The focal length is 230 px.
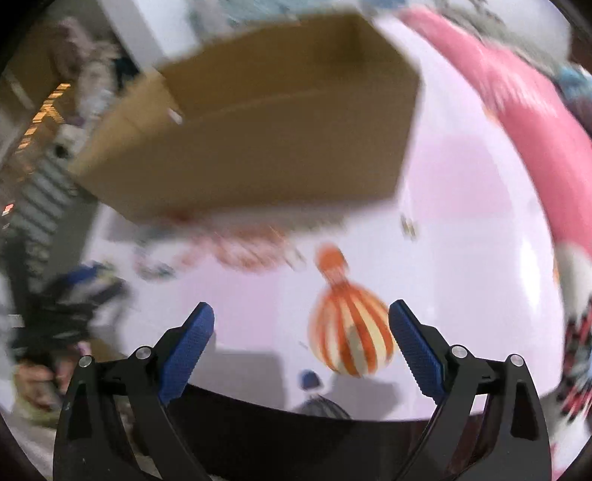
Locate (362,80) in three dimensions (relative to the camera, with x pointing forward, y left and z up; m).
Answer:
(0.066, -0.024, 0.058)

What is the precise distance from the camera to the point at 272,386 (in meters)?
0.124

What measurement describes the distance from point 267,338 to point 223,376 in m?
0.044

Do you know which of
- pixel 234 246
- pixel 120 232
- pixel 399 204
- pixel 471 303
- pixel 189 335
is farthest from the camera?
pixel 120 232

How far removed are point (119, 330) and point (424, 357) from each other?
252 millimetres

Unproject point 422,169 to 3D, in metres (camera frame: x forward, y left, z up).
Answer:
(0.156, -0.099, 0.056)

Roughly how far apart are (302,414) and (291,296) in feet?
0.258

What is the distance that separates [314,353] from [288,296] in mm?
41

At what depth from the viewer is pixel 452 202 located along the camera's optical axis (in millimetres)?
139

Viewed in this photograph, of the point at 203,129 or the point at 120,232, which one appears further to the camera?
the point at 120,232

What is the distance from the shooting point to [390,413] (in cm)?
9.9

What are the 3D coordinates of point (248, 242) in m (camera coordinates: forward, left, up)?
(0.171, 0.035, -0.001)

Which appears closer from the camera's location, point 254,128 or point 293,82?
point 254,128

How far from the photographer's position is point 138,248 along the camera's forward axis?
20.3 centimetres

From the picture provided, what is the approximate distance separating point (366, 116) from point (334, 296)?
10.3 centimetres

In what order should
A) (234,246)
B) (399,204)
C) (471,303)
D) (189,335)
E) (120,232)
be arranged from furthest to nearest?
(120,232)
(234,246)
(399,204)
(471,303)
(189,335)

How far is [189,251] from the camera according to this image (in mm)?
183

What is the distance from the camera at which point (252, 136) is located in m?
0.098

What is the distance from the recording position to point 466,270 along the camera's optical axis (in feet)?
0.389

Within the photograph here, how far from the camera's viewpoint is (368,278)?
0.452ft

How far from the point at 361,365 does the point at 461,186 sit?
147 mm

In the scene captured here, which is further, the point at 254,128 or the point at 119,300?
the point at 119,300

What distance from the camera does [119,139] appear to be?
7.98 inches
